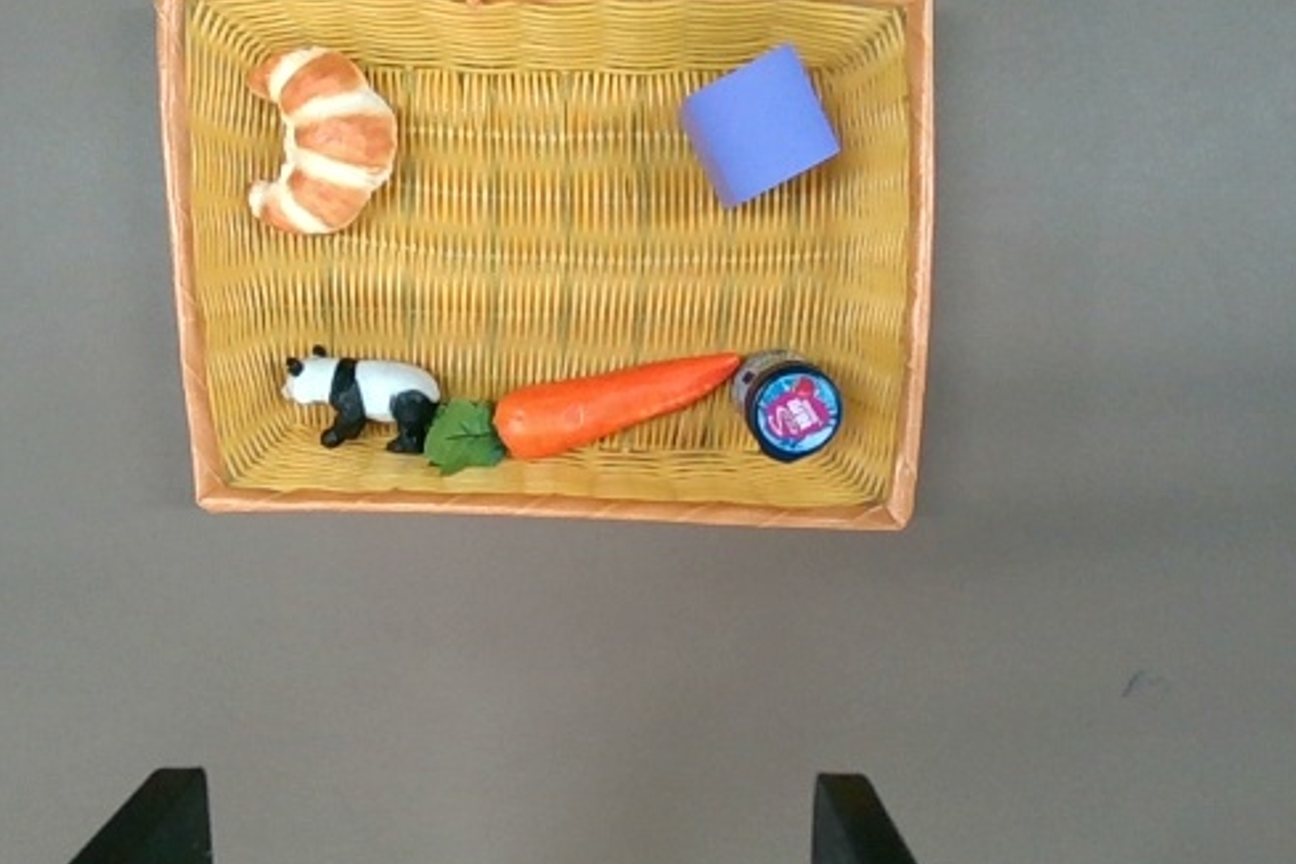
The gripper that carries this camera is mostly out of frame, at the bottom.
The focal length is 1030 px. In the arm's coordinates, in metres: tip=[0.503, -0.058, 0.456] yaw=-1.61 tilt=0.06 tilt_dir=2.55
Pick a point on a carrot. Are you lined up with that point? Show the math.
Carrot: at (547, 420)
Going straight down, the gripper lands at: (583, 446)
Gap right in the picture ~ -0.020 m
Gap up in the picture ~ 0.017 m
Picture right, in the arm's axes = (cos(yaw), sin(yaw)) = (cos(-1.61), sin(-1.61)) = (-0.039, -0.999)
Picture up, in the arm's axes = (-sin(yaw), cos(yaw)) = (0.999, -0.039)
Move = gap right * picture right + gap up * picture up = -0.020 * (-0.039, -0.999) + 0.017 * (0.999, -0.039) = (0.018, 0.019) m
New position = tip + move = (0.503, -0.058) + (0.018, 0.019) = (0.521, -0.039) m
Distance to move = sqrt(0.018**2 + 0.019**2) = 0.026 m
Lined up (within 0.02 m)? 0.026 >= 0.02, so no
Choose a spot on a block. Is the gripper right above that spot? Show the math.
Block: at (759, 128)
Going straight down, the gripper lands at: (583, 446)
Gap right in the picture ~ 0.094 m
Gap up in the picture ~ 0.168 m
Picture right, in the arm's axes = (cos(yaw), sin(yaw)) = (cos(-1.61), sin(-1.61)) = (-0.039, -0.999)
Picture up, in the arm's axes = (-sin(yaw), cos(yaw)) = (0.999, -0.039)
Move = gap right * picture right + gap up * picture up = 0.094 * (-0.039, -0.999) + 0.168 * (0.999, -0.039) = (0.164, -0.100) m
New position = tip + move = (0.503, -0.058) + (0.164, -0.100) = (0.667, -0.158) m
Distance to move = sqrt(0.164**2 + (-0.100)**2) = 0.192 m
Lined up (within 0.02 m)? 0.192 >= 0.02, so no
